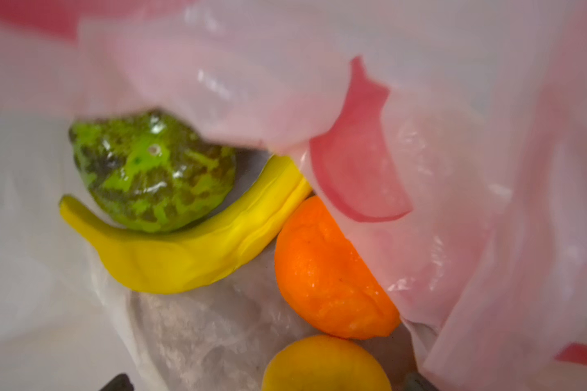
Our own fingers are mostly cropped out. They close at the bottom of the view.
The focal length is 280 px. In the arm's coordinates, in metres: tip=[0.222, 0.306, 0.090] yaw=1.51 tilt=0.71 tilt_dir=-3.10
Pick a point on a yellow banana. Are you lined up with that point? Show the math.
Yellow banana: pixel (157, 264)
Where the gripper would land, going straight down: (270, 366)
Gap right in the image ≈ -0.059 m
Gap up in the image ≈ 0.045 m
Image right, in the arm's axes = (cos(yaw), sin(yaw)) = (cos(1.51), sin(1.51)) = (0.061, 0.998)
Image up, in the arm's axes = (-sin(yaw), cos(yaw)) = (-0.998, 0.061)
Move = gap right × image right + gap up × image up = -0.059 × (0.061, 0.998) + 0.045 × (-0.998, 0.061) = (-0.049, -0.056) m
Target = tip + move = (0.222, 0.306) + (-0.049, -0.056) = (0.173, 0.250) m
Distance to move = √((-0.049)² + (-0.056)²) = 0.074 m
Lined up (within 0.02 m)? 0.074 ≥ 0.02, so no
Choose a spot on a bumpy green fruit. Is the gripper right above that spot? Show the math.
Bumpy green fruit: pixel (157, 177)
Where the gripper would land, going straight down: (270, 366)
Gap right in the image ≈ -0.051 m
Gap up in the image ≈ 0.079 m
Image right, in the arm's axes = (cos(yaw), sin(yaw)) = (cos(1.51), sin(1.51)) = (0.061, 0.998)
Image up, in the arm's axes = (-sin(yaw), cos(yaw)) = (-0.998, 0.061)
Move = gap right × image right + gap up × image up = -0.051 × (0.061, 0.998) + 0.079 × (-0.998, 0.061) = (-0.082, -0.046) m
Target = tip + move = (0.222, 0.306) + (-0.082, -0.046) = (0.140, 0.260) m
Distance to move = √((-0.082)² + (-0.046)²) = 0.094 m
Lined up (within 0.02 m)? 0.094 ≥ 0.02, so no
